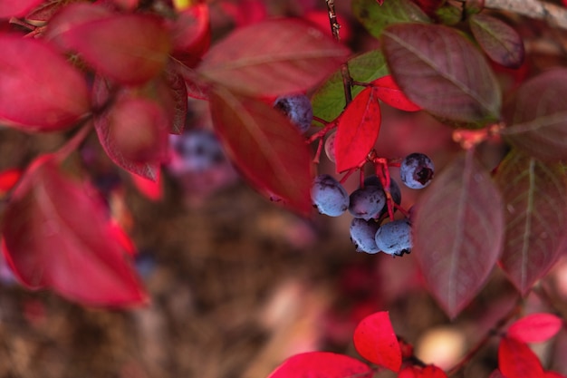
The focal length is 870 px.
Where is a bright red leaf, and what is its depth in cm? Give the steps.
Location: (273, 58)
Edge pixels: (199, 65), (348, 51)
Apparent span = sqrt((348 - 199)^2 + (65 - 51)^2) = 150 px
Real span: about 3.9 cm
Depth = focal length * real span / apparent span = 870 * 3.9 / 150 = 22.6 cm
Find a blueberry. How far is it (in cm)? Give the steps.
Location: (329, 196)
Edge pixels: (316, 177), (341, 214)
Apparent span = sqrt((341 - 316)^2 + (214 - 177)^2) = 45 px
Real span: about 1.4 cm
Depth = focal length * real span / apparent span = 870 * 1.4 / 45 = 27.1 cm
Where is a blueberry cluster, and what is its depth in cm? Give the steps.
Location: (374, 206)
Edge pixels: (321, 213), (430, 180)
Apparent span = sqrt((430 - 321)^2 + (213 - 180)^2) = 114 px
Real span: about 3.5 cm
Depth = focal length * real span / apparent span = 870 * 3.5 / 114 = 26.7 cm
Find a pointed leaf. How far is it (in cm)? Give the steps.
Location: (458, 232)
Edge pixels: (449, 315), (469, 150)
Apparent span = sqrt((469 - 449)^2 + (315 - 150)^2) = 166 px
Real span: about 4.3 cm
Depth = focal length * real span / apparent span = 870 * 4.3 / 166 = 22.5 cm
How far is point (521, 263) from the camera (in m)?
0.248
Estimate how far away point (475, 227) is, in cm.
22.6
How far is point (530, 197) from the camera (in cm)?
24.6
